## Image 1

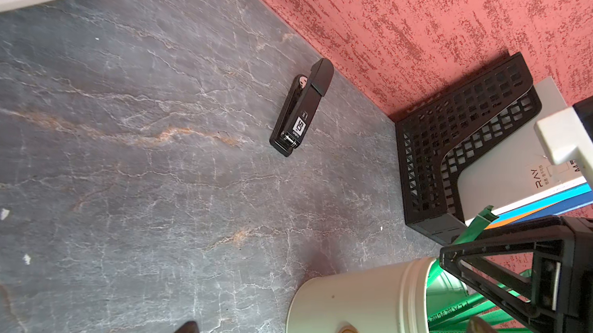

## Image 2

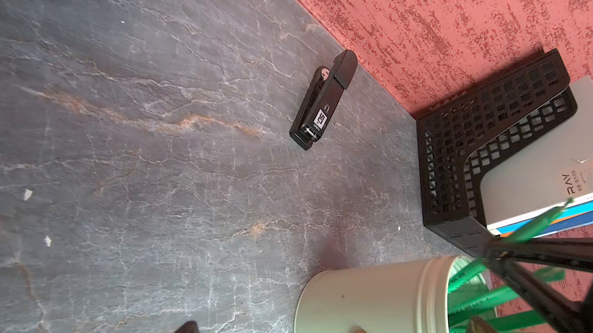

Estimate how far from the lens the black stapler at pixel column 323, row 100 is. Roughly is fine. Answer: 332 mm
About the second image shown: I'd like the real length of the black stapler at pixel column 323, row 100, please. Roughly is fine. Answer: 146 mm
